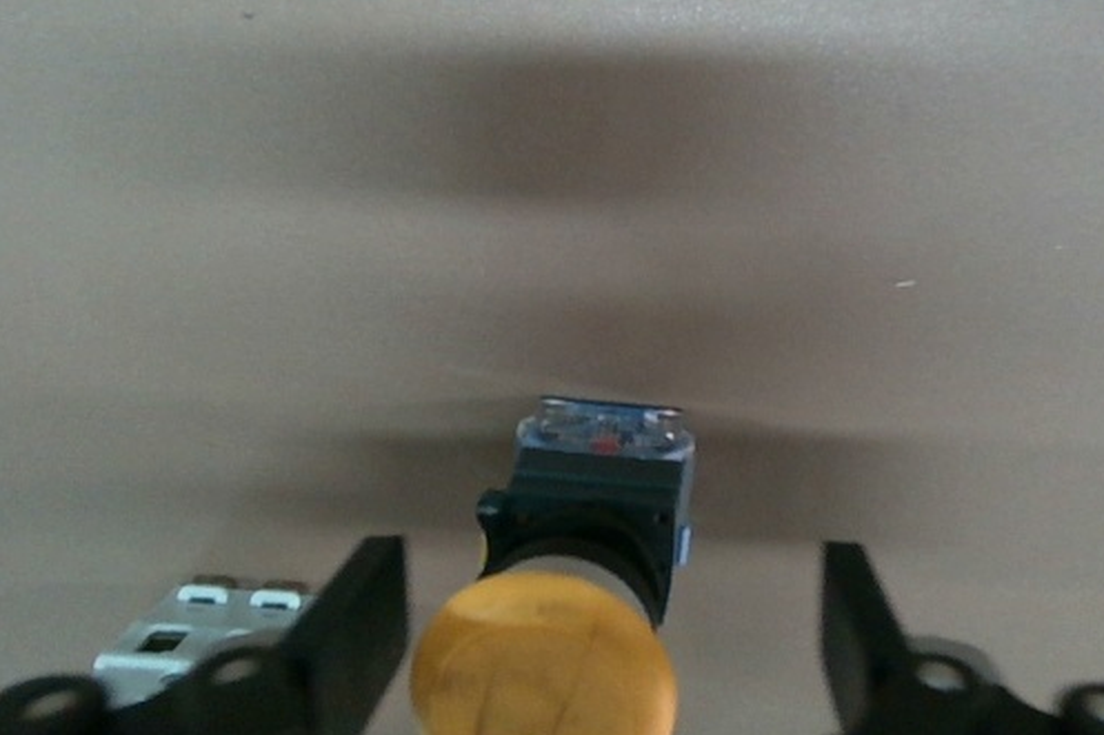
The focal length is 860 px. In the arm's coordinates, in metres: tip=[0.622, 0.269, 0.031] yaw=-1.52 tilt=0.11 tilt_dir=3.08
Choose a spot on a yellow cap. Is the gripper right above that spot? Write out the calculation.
Yellow cap: pixel (540, 680)
Where the gripper would land: (619, 576)
Gap right in the picture ≈ -0.007 m
Gap up in the picture ≈ 0.012 m (as if seen from straight overhead; perspective puts the point's pixel below the landing spot)
Picture right, in the arm's axes = (cos(yaw), sin(yaw)) = (cos(-1.52), sin(-1.52)) = (0.051, -0.999)
Picture up, in the arm's axes = (-sin(yaw), cos(yaw)) = (0.999, 0.051)
Move = gap right · picture right + gap up · picture up = -0.007 · (0.051, -0.999) + 0.012 · (0.999, 0.051) = (0.012, 0.008) m
Target = tip + move = (0.622, 0.269) + (0.012, 0.008) = (0.634, 0.277) m
Distance to move = √(0.012² + 0.008²) = 0.014 m
Lined up (within 0.02 m)? 0.014 < 0.02, so yes
